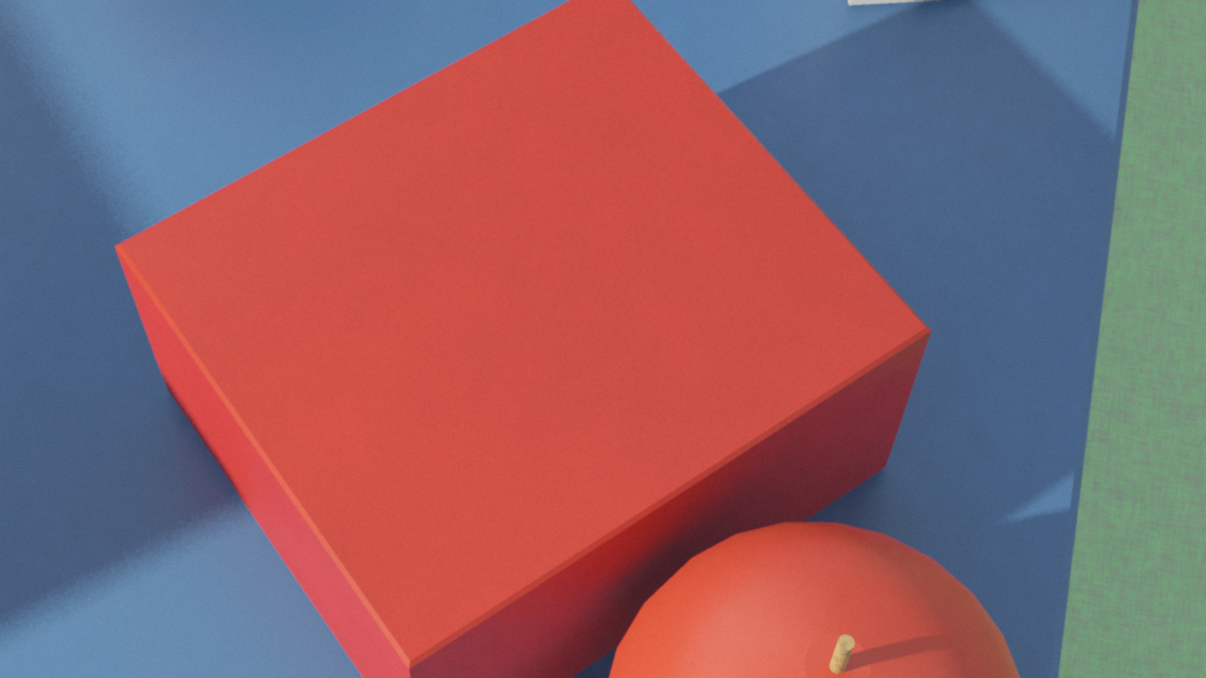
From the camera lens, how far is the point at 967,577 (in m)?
0.382

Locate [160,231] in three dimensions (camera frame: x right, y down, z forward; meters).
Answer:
(-0.080, -0.019, 0.351)

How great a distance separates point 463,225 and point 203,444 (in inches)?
3.15

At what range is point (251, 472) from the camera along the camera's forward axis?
0.352m

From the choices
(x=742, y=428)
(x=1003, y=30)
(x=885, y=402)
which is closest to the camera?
(x=742, y=428)

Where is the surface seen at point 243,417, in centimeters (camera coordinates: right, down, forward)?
(-6.1, 1.3, 33.3)

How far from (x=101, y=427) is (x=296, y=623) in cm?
6.0

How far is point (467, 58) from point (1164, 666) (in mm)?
1025

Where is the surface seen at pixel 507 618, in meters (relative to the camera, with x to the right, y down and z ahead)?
(-0.016, 0.046, 0.322)

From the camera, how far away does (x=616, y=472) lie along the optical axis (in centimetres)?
32.9

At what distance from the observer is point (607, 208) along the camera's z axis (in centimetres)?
35.5

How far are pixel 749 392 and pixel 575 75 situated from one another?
0.244 feet

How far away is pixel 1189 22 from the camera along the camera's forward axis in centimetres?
154.7

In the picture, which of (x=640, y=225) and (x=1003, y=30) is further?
(x=1003, y=30)

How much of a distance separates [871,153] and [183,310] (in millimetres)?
164

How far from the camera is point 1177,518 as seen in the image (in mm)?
1332

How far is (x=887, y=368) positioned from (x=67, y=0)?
0.716 ft

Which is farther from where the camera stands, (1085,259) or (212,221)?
(1085,259)

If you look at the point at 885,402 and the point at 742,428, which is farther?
the point at 885,402

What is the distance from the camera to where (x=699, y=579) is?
1.052ft

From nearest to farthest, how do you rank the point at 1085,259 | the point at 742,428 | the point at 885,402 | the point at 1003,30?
1. the point at 742,428
2. the point at 885,402
3. the point at 1085,259
4. the point at 1003,30

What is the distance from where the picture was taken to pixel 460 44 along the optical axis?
444 mm

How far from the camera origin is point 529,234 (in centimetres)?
35.2
